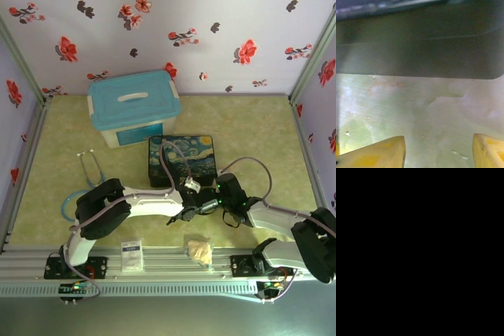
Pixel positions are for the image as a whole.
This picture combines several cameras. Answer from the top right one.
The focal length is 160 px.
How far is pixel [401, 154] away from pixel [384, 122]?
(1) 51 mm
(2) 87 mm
1
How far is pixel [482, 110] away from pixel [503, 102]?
14 mm
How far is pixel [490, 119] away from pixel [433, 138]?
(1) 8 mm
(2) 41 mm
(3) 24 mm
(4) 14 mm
2
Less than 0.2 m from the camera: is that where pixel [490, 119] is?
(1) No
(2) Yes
2
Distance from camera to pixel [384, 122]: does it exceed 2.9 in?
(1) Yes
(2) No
1
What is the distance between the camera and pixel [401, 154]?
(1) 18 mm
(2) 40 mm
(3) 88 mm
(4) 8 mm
3
